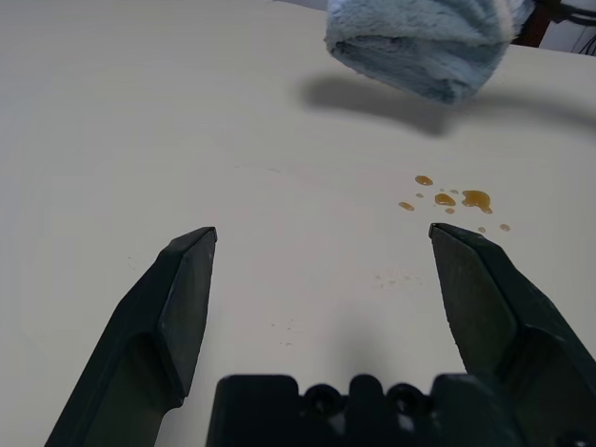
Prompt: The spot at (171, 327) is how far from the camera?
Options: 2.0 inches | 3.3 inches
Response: 3.3 inches

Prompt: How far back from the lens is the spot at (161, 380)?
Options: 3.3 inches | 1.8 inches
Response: 3.3 inches

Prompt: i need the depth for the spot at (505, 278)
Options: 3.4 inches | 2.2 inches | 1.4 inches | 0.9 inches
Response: 3.4 inches

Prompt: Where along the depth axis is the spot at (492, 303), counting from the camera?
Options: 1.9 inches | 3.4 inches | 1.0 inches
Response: 3.4 inches

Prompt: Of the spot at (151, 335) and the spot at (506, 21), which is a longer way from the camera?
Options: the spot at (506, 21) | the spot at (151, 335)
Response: the spot at (506, 21)

